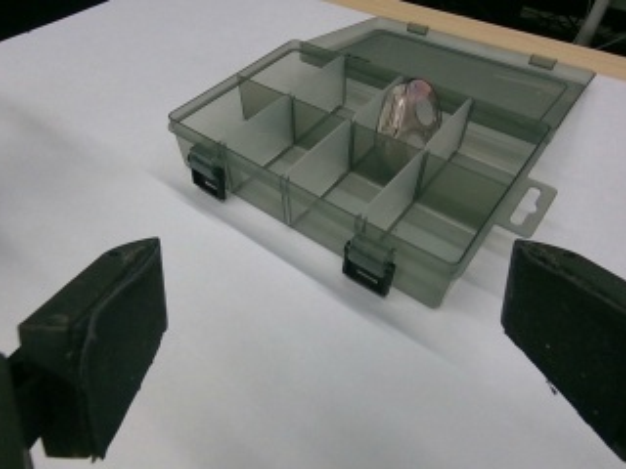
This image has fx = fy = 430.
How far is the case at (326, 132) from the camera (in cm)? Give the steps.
Actual span ≈ 21.7 cm
Endpoints: (204, 93), (549, 203)
Apparent span = √((549 − 204)² + (203 − 93)²) = 362 px
Depth = focal length × actual span ÷ apparent span = 430 × 21.7 ÷ 362 = 25.8 cm
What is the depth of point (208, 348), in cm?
20.7
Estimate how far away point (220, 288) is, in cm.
23.0
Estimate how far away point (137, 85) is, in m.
0.37
